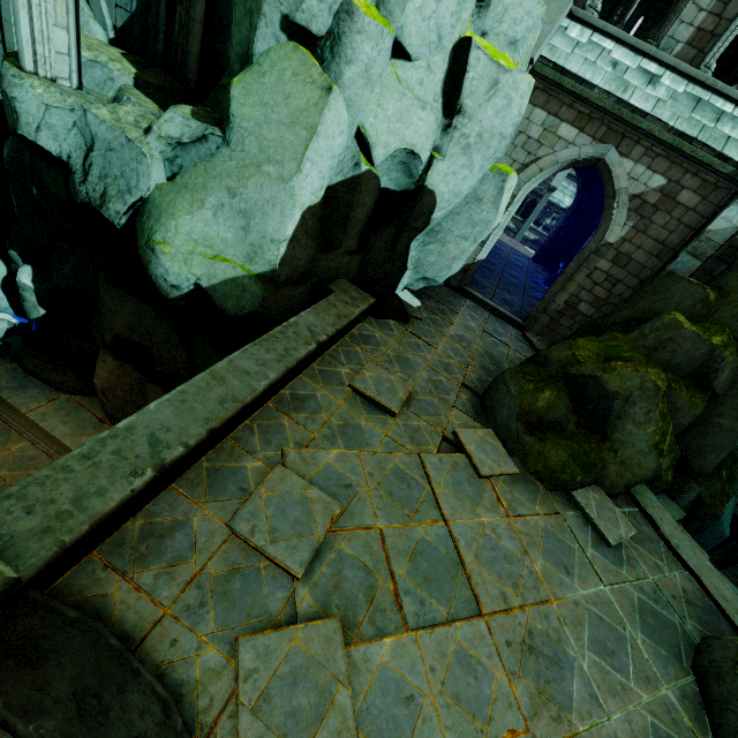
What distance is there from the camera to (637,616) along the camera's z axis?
5.68 meters

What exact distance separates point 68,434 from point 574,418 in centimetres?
1422

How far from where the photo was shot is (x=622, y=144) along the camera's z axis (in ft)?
32.2

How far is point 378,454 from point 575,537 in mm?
3746

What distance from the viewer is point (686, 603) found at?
20.6 ft

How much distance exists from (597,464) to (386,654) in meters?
5.70

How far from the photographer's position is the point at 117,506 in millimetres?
3307

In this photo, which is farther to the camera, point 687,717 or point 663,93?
point 663,93

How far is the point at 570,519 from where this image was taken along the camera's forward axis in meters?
6.60

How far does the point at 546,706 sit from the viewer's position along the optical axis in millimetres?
4168

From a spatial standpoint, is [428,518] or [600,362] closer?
[428,518]

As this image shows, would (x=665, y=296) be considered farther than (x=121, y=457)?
Yes

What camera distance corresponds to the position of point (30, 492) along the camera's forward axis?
310 cm

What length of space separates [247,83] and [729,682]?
1128 cm

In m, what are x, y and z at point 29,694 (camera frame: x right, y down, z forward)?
(-2.52, 2.42, 2.74)

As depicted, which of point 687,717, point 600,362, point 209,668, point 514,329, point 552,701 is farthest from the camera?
point 514,329

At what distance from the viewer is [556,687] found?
436 centimetres

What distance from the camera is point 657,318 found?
873cm

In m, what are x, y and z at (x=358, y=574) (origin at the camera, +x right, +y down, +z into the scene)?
(-0.13, 2.48, 4.44)

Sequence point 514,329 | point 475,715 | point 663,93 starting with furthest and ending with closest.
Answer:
point 514,329 > point 663,93 > point 475,715

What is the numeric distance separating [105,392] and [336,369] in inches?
317

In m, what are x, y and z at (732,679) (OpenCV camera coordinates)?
(4.83, 4.13, 4.90)

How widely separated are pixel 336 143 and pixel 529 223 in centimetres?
3111
